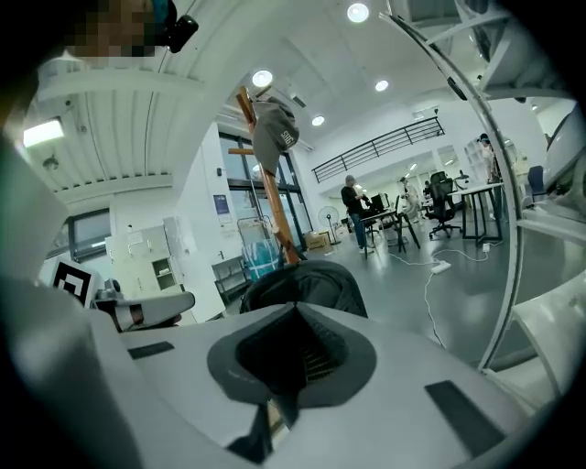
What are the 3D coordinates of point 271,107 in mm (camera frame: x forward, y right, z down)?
(277, -60, -329)

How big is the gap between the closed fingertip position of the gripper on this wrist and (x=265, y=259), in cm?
235.0

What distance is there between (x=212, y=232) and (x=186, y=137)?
5.750 feet

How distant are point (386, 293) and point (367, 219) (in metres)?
1.373

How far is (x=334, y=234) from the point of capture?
5.183 metres

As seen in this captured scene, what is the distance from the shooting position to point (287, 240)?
0.338 meters

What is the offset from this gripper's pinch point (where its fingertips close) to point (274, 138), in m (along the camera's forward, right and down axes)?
(0.200, -0.046, -0.299)

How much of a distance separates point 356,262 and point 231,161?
4192mm

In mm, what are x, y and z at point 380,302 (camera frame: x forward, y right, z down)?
(1149, 837, 659)

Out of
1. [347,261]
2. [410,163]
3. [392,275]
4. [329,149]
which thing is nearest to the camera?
[392,275]

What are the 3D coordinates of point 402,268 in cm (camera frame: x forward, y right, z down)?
(157.8, 146.3, 45.4)

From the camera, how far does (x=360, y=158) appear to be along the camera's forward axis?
16.397 ft

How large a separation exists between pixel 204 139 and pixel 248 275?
137.76 inches

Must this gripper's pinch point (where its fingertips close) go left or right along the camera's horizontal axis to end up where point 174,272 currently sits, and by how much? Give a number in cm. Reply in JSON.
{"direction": "left", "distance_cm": 171.9}

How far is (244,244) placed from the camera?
3.108 meters

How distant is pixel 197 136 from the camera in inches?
51.90

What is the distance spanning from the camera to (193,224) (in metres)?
2.275

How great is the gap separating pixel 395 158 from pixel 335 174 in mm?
2568

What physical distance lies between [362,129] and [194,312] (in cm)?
758.7

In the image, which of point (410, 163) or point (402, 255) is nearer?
point (402, 255)

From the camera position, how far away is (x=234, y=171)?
141.73 inches

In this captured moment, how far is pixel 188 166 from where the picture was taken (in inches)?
69.24

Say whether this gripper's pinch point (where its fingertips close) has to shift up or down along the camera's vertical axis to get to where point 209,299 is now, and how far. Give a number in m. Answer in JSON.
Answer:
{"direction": "down", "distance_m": 0.972}

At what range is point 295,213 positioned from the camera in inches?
209.08

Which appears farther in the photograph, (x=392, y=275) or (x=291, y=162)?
(x=291, y=162)

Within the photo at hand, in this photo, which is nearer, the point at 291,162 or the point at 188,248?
the point at 188,248

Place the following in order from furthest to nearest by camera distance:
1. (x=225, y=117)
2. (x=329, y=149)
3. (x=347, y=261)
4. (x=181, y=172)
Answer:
(x=329, y=149) > (x=225, y=117) > (x=347, y=261) > (x=181, y=172)
